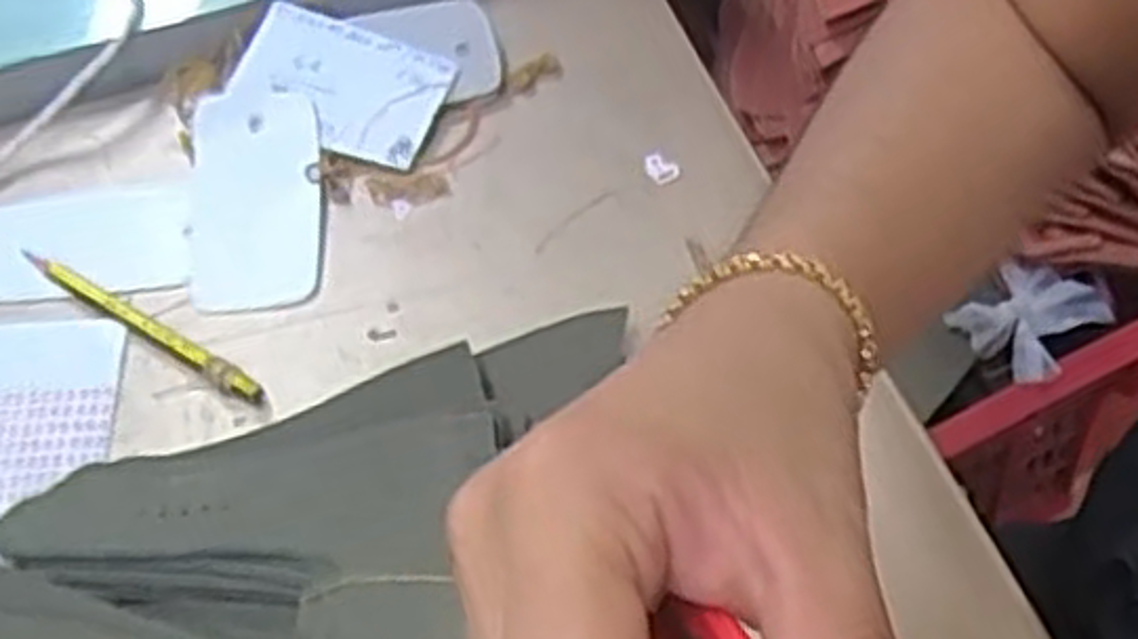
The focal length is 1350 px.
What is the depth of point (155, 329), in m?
0.530
